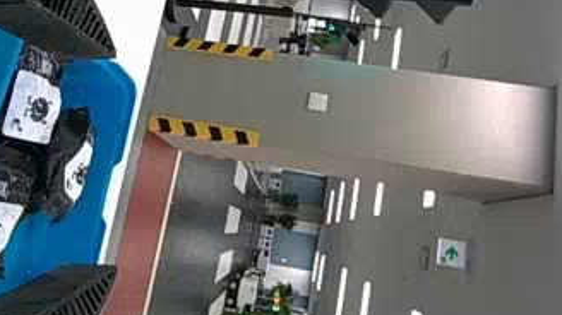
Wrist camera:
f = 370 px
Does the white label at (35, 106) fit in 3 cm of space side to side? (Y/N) N
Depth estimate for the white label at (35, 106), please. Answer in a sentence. The white label at (35, 106) has a depth from the camera of 37.3 cm.
